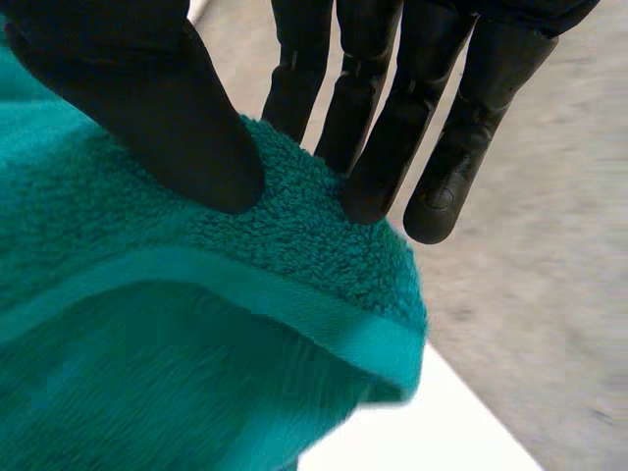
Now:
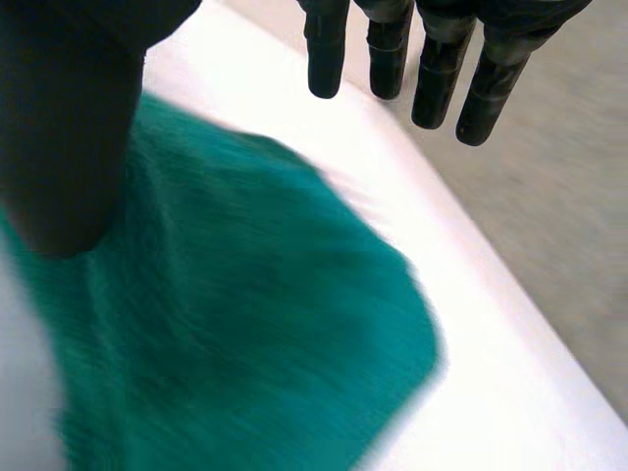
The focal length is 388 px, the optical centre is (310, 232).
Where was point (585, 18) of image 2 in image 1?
out of view
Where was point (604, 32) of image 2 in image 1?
out of view
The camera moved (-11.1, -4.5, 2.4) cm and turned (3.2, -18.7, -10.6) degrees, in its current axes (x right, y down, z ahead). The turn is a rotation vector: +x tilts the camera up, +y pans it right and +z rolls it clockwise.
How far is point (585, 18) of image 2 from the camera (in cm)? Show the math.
In image 1: out of view, so can't triangulate
Estimated depth ~ 62.0 cm
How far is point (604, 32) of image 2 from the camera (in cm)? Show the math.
In image 1: out of view, so can't triangulate
Estimated depth ~ 59.6 cm
